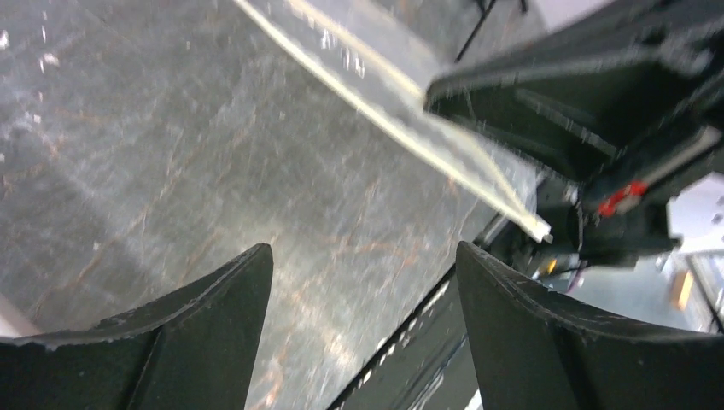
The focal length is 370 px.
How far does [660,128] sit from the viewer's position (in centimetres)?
13.6

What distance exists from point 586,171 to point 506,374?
0.356 feet

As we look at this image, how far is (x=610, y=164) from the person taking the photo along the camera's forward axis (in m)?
0.15

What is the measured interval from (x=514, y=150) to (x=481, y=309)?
8.2 centimetres

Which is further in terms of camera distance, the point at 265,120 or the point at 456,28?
the point at 456,28

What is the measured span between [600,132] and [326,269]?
0.775 ft

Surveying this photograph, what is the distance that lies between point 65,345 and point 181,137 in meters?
0.26

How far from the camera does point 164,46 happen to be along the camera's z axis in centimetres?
28.1

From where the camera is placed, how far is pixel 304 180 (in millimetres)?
327

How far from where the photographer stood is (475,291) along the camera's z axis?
121 mm

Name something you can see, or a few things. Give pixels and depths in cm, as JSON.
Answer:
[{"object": "zipper", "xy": [401, 120], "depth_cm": 16.7}]

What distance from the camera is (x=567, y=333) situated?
0.219 ft

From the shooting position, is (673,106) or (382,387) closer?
(673,106)

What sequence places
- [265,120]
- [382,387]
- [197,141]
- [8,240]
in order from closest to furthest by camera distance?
[8,240] < [197,141] < [265,120] < [382,387]

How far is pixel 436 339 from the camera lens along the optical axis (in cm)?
37.7

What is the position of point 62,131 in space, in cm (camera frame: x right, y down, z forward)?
(-20.3, -5.0, 24.3)

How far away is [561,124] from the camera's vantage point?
151mm

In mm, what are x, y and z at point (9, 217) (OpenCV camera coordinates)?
(-220, 7, 225)
